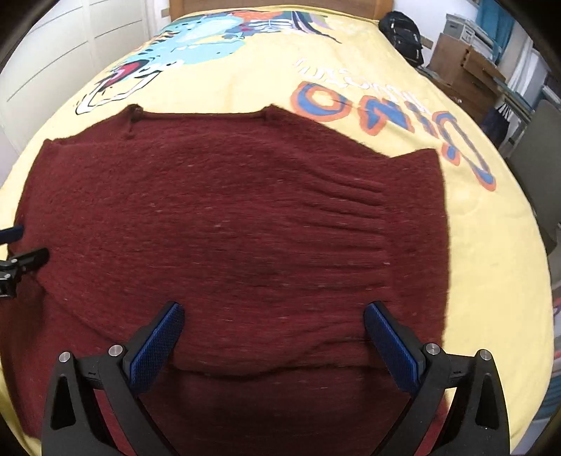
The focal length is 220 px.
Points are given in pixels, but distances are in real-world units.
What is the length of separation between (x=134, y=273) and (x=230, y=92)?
24.2 cm

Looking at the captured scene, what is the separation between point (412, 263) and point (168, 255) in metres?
0.16

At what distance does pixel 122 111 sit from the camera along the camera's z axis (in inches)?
6.98

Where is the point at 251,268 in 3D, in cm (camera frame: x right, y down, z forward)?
(-1.4, 1.6, 12.2)

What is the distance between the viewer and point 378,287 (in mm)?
119

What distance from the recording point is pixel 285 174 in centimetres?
15.1

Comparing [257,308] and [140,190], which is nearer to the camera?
[257,308]

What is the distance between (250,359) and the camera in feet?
0.33

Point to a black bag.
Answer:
(403,31)

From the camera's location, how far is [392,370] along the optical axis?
0.232 ft

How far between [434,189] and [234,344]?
17.9 cm

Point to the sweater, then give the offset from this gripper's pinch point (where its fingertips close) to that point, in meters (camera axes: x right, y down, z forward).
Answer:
(245, 228), offset (-0.021, -0.043, 0.003)

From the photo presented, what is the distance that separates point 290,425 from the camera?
0.08 metres

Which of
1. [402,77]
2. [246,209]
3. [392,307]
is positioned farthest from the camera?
[402,77]

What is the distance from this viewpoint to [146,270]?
0.12 metres

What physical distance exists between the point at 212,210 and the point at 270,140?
0.08m

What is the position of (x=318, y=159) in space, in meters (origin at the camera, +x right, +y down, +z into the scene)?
(0.032, -0.063, 0.158)

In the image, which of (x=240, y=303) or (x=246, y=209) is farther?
(x=246, y=209)

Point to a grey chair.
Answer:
[540,147]

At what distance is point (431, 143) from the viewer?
20.6 cm
